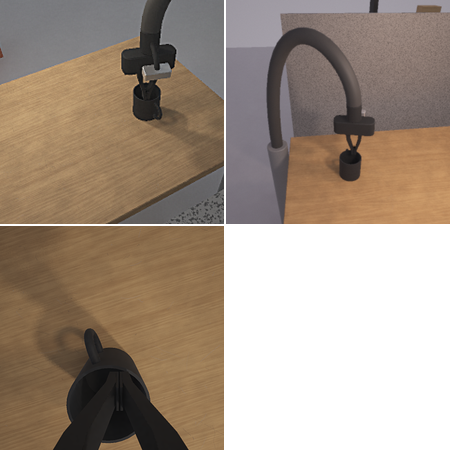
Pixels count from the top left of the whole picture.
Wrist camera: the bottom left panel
<question>For this image, is the mug at (x=97, y=379) less than 0.5 m away from the camera? True or false?</question>
<answer>True</answer>
<question>Give the depth of pixel (x=92, y=380) relative to the camera. Use m. Tell me briefly.</question>
<answer>The picture puts pixel (x=92, y=380) at a depth of 0.221 m.</answer>
<question>Next, the distance between pixel (x=107, y=433) and pixel (x=172, y=416). Use m. Tell me briefly.</question>
<answer>The straight-line distance between pixel (x=107, y=433) and pixel (x=172, y=416) is 0.138 m.</answer>
<question>Pixel (x=36, y=326) or pixel (x=107, y=433), farther from camera? Answer in a sentence.</question>
<answer>Comparing pixel (x=107, y=433) and pixel (x=36, y=326), the more distant object is pixel (x=36, y=326).</answer>
